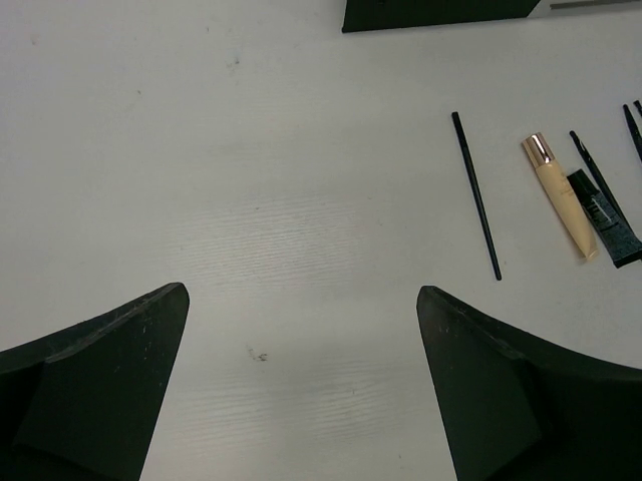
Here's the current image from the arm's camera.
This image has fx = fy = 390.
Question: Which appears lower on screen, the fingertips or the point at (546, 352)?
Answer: the point at (546, 352)

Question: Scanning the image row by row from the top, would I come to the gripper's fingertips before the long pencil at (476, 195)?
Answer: no

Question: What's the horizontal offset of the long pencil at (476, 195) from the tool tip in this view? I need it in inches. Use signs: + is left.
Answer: -5.9

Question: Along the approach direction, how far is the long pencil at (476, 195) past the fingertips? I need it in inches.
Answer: 7.2

